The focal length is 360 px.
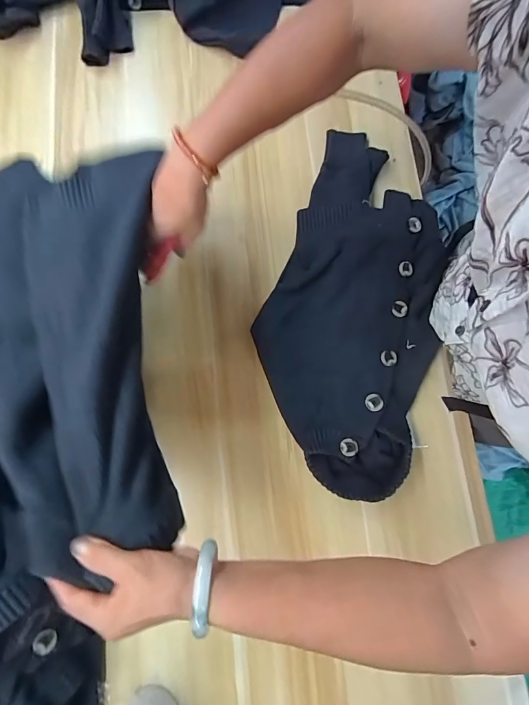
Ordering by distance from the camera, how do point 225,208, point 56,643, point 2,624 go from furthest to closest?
point 225,208 > point 56,643 > point 2,624

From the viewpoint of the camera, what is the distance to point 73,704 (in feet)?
1.56

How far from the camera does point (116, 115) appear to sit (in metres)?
0.73

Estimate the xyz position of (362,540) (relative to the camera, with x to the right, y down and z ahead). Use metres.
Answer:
(0.152, 0.292, 0.564)

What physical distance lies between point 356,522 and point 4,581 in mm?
474

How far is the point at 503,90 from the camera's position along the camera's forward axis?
0.27 meters

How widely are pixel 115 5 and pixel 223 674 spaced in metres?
1.24

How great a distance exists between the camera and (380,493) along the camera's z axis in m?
0.53

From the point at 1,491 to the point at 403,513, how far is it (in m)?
0.56

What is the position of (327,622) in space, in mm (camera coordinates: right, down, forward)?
(47, 203, 273)

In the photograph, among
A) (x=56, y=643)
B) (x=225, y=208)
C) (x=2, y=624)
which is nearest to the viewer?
(x=2, y=624)

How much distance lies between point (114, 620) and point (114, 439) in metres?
0.14

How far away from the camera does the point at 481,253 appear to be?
340 millimetres

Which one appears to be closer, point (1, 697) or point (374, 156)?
point (1, 697)

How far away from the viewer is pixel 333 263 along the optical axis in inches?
24.13

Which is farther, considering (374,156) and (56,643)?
(374,156)

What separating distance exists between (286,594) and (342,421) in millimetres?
304

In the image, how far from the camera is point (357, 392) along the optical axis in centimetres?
57.1

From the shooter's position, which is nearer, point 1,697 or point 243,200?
point 1,697

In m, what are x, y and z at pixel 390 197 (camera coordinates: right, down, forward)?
(0.234, -0.286, 0.671)

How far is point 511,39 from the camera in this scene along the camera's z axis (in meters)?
0.23

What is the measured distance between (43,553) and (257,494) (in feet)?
1.01

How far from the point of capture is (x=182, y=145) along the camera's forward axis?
1.142 feet
